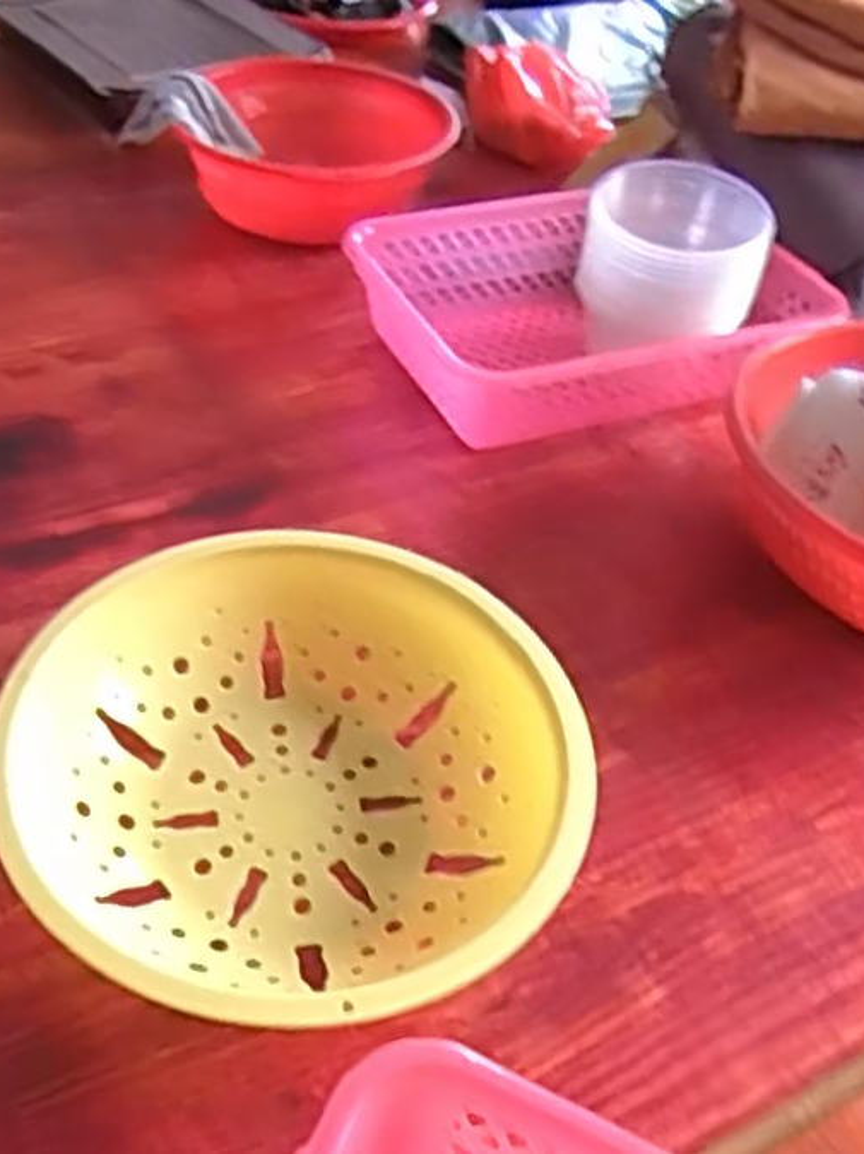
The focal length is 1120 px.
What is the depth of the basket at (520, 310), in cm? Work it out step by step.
Opposite edges: (385, 345), (817, 271)
Actual size ~ 31.5 cm
Size in pixels = sqrt((817 - 385)**2 + (345 - 271)**2) = 438 px
Depth = focal length * actual size / size in pixels = 1120 * 31.5 / 438 = 80.5 cm
